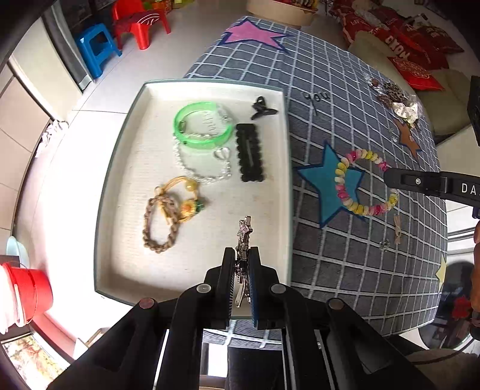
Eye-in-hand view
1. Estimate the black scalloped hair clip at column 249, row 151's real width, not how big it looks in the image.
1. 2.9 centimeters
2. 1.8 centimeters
1
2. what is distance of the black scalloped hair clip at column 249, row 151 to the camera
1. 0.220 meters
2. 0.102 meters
1
